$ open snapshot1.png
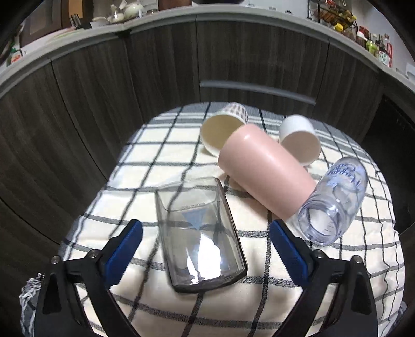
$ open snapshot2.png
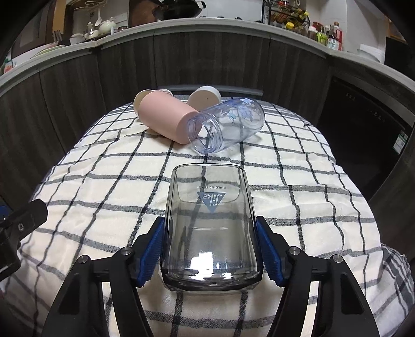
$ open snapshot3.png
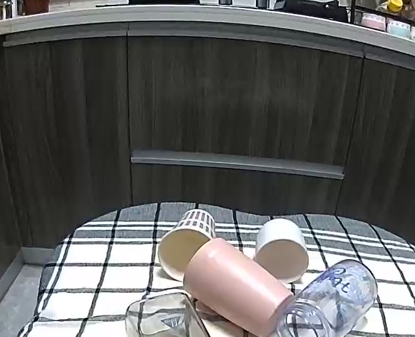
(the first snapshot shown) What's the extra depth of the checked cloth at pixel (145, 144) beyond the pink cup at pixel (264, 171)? about 118 millimetres
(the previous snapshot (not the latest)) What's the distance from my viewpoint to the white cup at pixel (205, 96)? about 283 millimetres
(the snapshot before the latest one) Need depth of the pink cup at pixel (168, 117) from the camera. about 223 millimetres
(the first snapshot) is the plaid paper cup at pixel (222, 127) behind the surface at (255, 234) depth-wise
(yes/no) yes
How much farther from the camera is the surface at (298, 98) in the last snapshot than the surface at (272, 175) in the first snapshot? 797 millimetres
